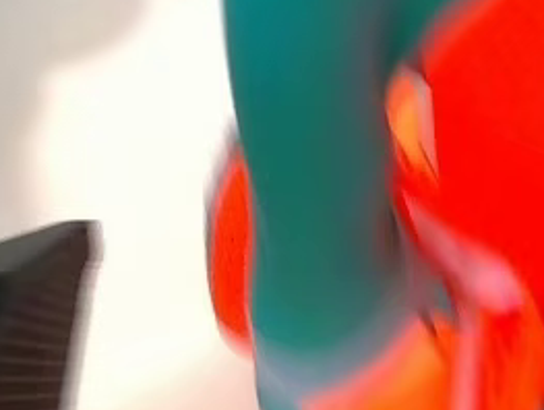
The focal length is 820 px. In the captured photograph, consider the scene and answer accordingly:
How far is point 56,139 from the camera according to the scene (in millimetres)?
333

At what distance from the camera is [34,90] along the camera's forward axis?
0.35m

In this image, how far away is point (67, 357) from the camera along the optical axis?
93 millimetres

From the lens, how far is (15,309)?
0.08 m

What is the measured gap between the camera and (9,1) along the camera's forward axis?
39.3cm

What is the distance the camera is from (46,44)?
1.211ft
